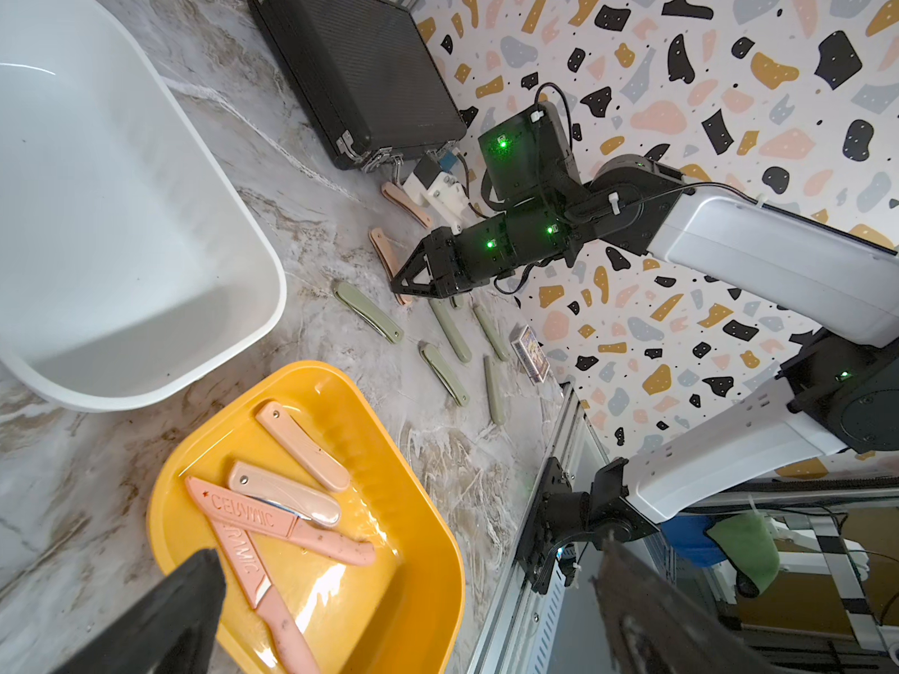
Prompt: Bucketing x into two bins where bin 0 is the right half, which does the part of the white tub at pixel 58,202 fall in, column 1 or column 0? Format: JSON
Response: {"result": "column 1"}

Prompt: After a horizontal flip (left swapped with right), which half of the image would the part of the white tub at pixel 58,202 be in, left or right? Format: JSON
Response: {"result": "right"}

